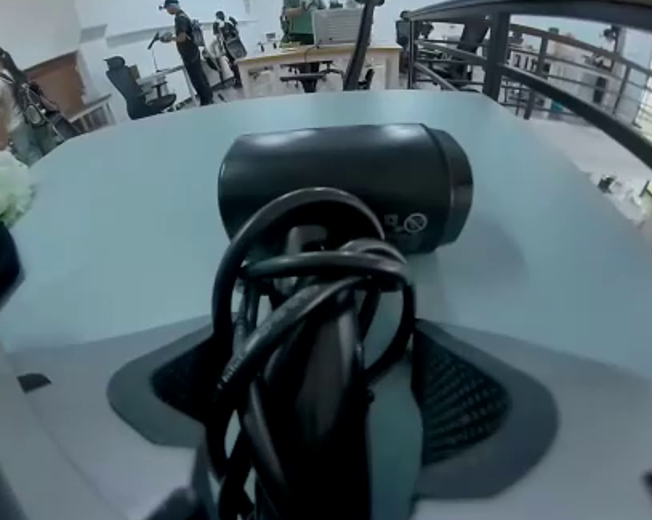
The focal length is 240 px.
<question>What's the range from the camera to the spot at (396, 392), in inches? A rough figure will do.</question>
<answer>4 inches from the camera.</answer>
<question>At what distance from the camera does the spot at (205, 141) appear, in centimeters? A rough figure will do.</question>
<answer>The camera is 28 centimeters from the spot at (205, 141).</answer>
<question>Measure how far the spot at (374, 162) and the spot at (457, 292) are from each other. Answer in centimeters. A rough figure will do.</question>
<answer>It's about 8 centimeters.</answer>
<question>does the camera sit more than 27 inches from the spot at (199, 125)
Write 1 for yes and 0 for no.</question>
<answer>0</answer>
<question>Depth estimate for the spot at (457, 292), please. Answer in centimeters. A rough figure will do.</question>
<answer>12 centimeters from the camera.</answer>
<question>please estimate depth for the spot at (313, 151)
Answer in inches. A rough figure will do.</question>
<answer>Around 4 inches.</answer>
